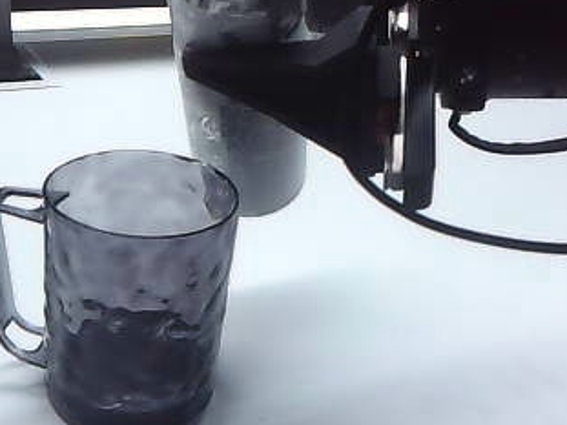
Next, the distance between pixel 66,126 and the cup located at 130,294.

The distance from pixel 66,126 to the cup located at 130,294 is 33.8 cm.

Tell me if the cup located at 130,294 is farther away than pixel 252,208. (yes/no)

no

i need the depth for pixel 498,338

The range from the camera to pixel 498,338 is 43.8 cm.

